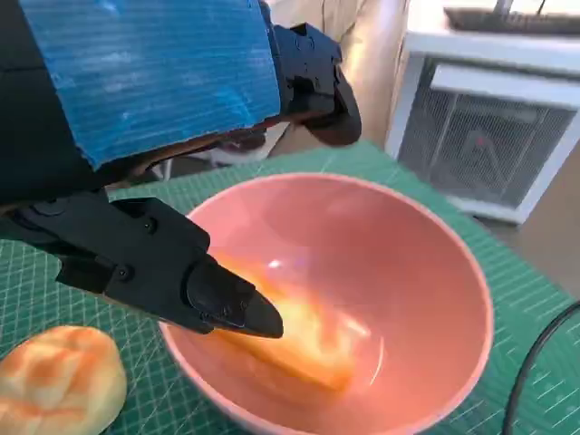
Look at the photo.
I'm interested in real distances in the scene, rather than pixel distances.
**Measure the spot at pixel (353, 331) to the spot at pixel (335, 393), straight line.**
5.7 centimetres.

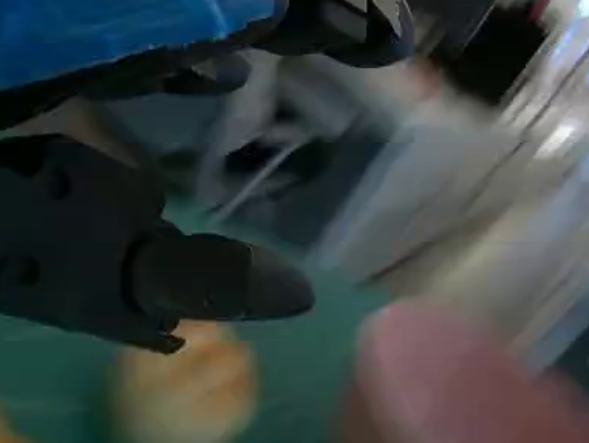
**Measure the spot at pixel (180, 374) to the spot at pixel (320, 418), straight line.**
12.9 centimetres.

